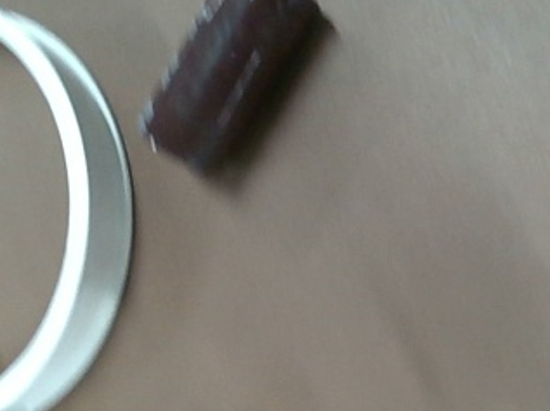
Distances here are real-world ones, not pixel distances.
distance between pixel (98,177) and pixel (226,141) - 4.8 cm
distance between pixel (320,214) and pixel (431,214) - 3.5 cm
distance between pixel (82,32) and pixel (141,143) - 5.0 cm
camera proximity pixel (226,141) vs pixel (82,32) - pixel (226,141)
pixel (431,214) vs pixel (98,177) nearer - pixel (431,214)
farthest of pixel (266,2) and pixel (141,143) - pixel (141,143)
pixel (320,214) distance from viewpoint - 20.9 cm
